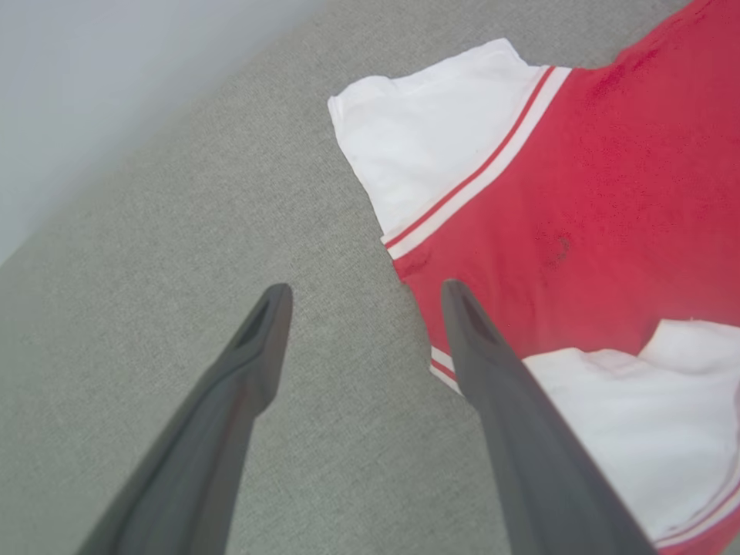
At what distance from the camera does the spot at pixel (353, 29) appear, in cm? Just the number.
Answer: 31.5
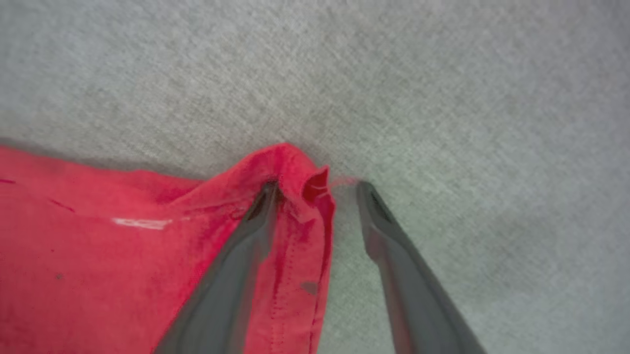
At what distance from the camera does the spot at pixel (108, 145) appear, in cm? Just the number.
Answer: 8.8
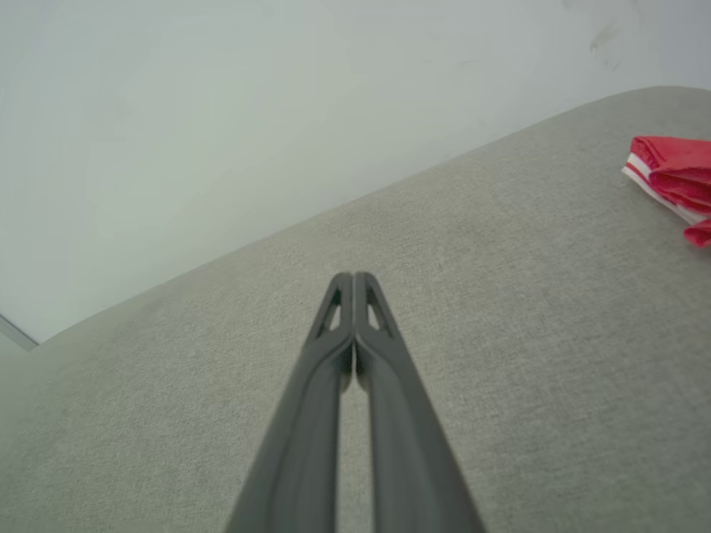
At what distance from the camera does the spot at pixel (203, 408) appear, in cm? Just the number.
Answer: 27.4
